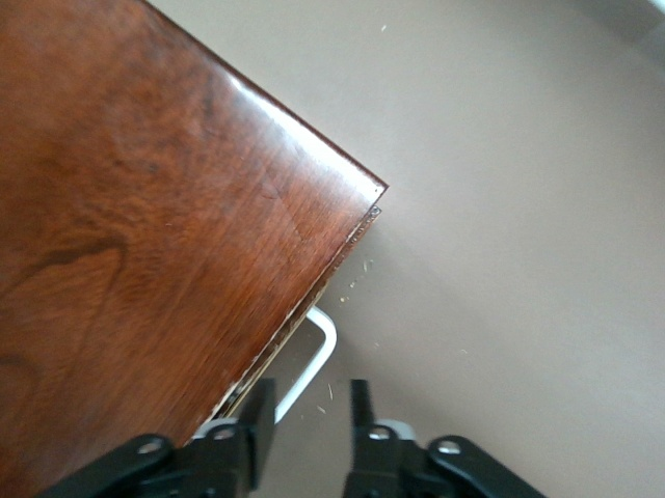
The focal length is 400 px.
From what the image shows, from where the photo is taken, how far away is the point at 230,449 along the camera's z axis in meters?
0.111

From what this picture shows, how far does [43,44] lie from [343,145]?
10.45 inches

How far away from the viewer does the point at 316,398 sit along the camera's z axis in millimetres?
440

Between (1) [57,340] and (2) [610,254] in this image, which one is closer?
(1) [57,340]

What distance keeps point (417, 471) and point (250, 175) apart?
166 millimetres

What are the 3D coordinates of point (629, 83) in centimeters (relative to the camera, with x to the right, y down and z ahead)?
(30.4, -17.7, 41.4)

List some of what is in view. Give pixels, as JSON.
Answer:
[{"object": "handle", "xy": [321, 359]}]

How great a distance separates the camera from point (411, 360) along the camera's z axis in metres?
0.436

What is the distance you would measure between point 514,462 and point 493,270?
0.215m

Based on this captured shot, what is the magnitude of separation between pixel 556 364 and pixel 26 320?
471mm

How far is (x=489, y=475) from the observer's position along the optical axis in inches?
3.81

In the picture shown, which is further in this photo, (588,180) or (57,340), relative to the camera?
(588,180)

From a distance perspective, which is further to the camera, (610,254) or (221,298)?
(610,254)

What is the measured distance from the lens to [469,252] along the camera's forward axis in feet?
1.403

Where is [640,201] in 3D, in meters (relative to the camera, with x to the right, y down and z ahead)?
(0.322, -0.055, 0.421)

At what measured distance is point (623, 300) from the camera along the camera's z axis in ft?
1.403

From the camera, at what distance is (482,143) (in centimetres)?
42.0

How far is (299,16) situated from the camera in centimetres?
41.6
